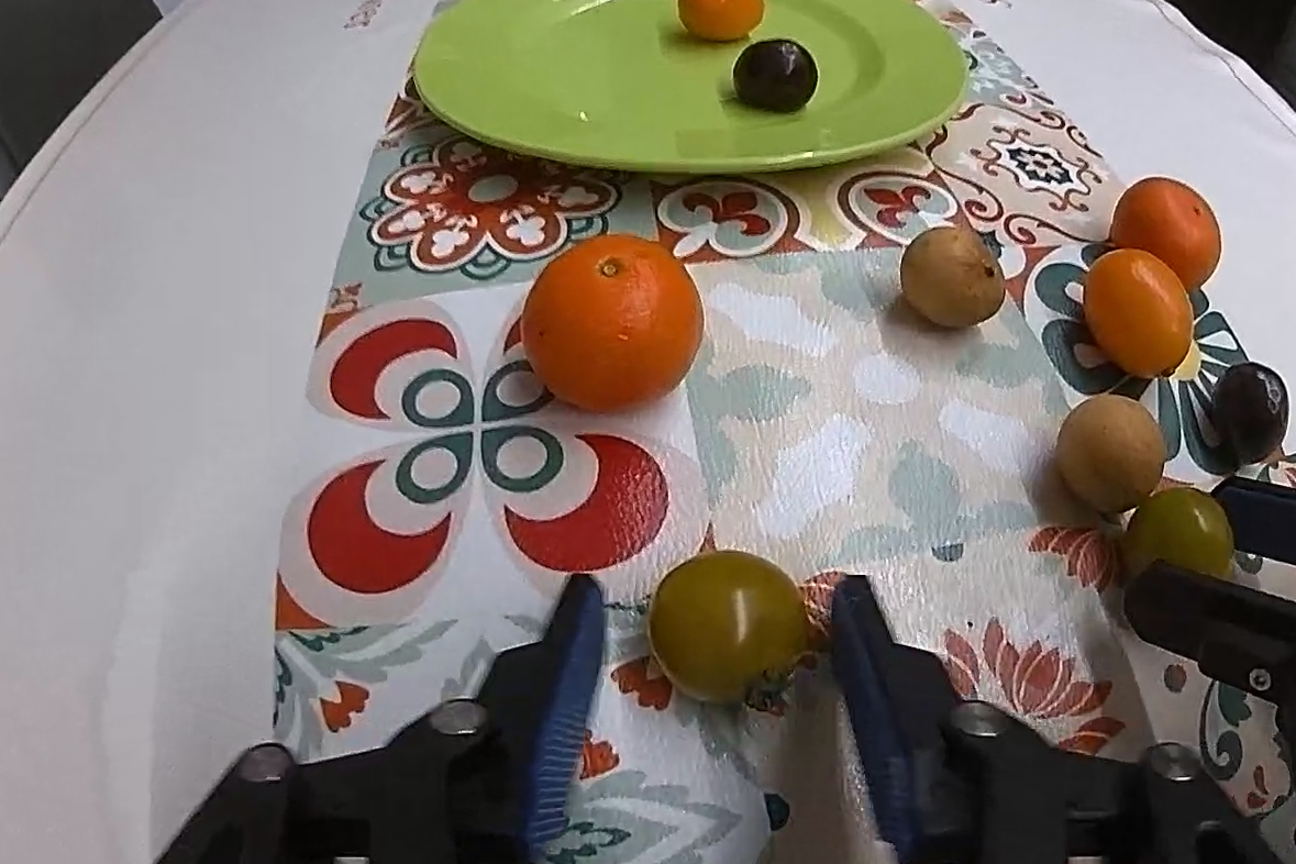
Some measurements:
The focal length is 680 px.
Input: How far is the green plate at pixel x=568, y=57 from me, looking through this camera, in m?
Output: Estimated at 0.242 meters.
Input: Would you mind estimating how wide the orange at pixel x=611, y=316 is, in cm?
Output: Best guess: 3.9 centimeters.
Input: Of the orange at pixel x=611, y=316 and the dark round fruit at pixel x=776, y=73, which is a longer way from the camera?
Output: I think the dark round fruit.
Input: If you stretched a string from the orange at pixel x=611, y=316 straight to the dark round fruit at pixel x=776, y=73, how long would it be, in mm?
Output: Just about 130 millimeters.
